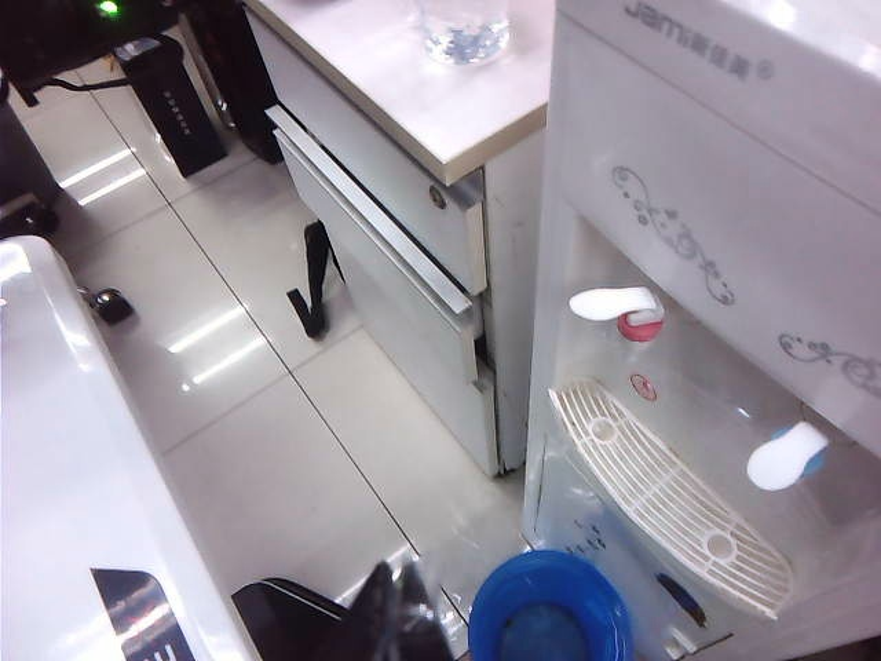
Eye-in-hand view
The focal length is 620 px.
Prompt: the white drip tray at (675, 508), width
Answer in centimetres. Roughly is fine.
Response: 6

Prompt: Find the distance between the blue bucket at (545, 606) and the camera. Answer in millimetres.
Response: 872

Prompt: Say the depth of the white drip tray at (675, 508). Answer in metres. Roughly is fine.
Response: 0.49

